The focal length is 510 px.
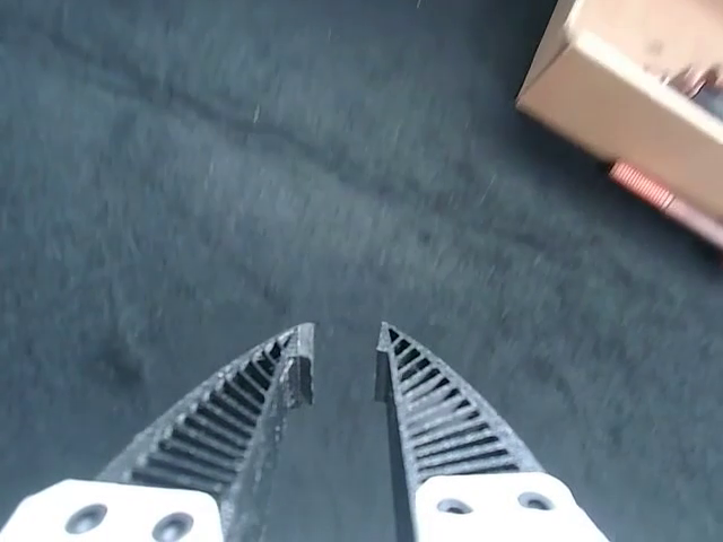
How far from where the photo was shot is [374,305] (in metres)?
0.17

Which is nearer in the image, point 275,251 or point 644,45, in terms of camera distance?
point 275,251

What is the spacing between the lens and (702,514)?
17.5cm

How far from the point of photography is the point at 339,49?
19.8 centimetres

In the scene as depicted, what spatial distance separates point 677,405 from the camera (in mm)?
186

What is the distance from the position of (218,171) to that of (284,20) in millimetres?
70

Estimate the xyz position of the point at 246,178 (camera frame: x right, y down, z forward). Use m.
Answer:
(-0.034, -0.028, 0.170)

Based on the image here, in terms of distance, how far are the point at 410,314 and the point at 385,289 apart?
1.2 centimetres

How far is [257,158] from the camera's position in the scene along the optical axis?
6.82 inches

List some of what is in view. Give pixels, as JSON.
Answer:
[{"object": "loose bolt", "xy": [642, 185]}]

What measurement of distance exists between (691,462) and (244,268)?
6.64 inches

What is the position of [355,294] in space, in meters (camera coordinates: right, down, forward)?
(0.002, 0.010, 0.167)

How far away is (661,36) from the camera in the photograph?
0.25m

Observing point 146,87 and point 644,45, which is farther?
point 644,45

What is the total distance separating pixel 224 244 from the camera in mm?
161

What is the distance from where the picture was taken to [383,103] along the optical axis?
0.639ft

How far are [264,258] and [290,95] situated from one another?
6.3 cm
